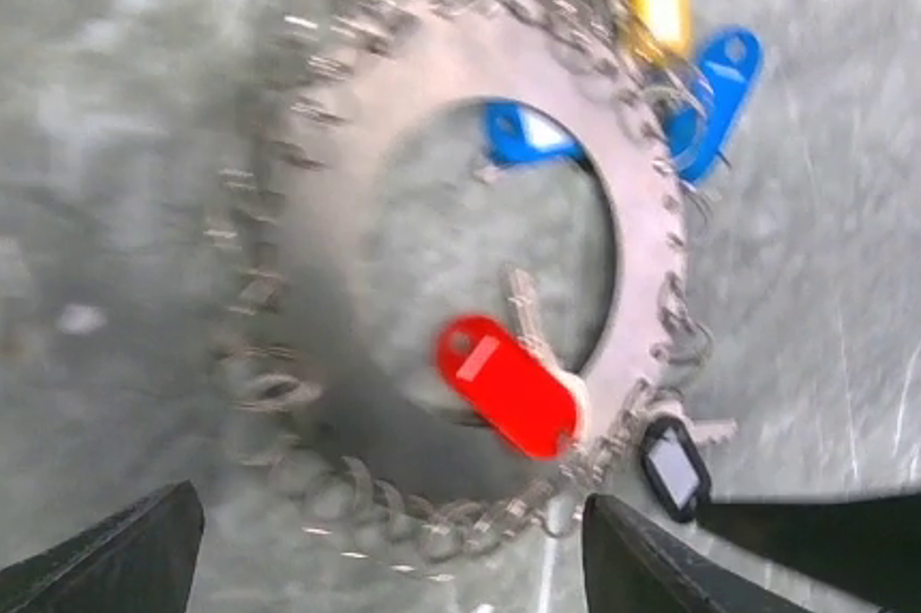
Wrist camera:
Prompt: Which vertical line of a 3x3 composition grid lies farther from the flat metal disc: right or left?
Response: right

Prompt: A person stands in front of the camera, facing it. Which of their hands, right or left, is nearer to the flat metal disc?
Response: right

